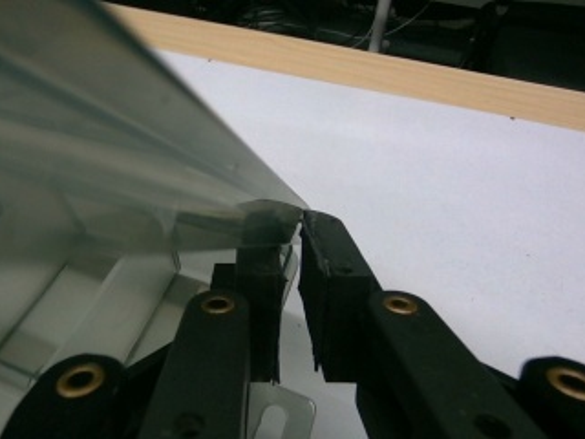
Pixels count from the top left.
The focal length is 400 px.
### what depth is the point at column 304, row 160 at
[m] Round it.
0.22m.

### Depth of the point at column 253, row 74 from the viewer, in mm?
274mm.

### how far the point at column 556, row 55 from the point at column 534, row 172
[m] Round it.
0.70m.

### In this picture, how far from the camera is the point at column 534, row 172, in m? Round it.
0.22m.

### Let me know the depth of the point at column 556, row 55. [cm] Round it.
76cm.

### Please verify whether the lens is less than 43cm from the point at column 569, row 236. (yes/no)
Yes.

